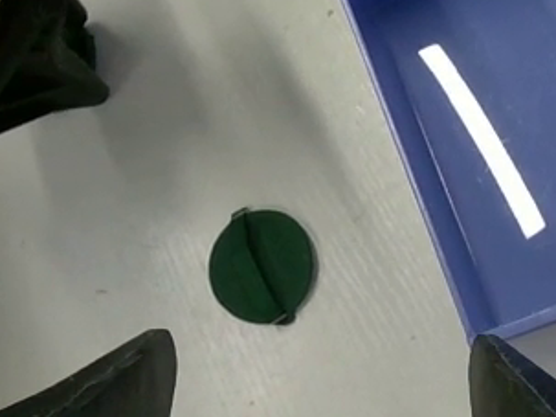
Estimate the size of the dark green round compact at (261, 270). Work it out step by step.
Physical size ≈ 5.1 cm
Endpoints: (238, 316), (288, 217)
Apparent size = √((288 - 238)² + (316 - 217)²) = 111 px
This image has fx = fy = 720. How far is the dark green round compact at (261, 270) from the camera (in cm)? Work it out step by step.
Depth = focal length × physical size / apparent size = 720 × 5.1 / 111 = 33.1 cm
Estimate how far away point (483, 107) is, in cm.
31.3
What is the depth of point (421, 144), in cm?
30.7
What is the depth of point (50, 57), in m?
0.303
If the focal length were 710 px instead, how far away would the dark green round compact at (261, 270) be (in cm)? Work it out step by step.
Depth = focal length × physical size / apparent size = 710 × 5.1 / 111 = 32.6 cm
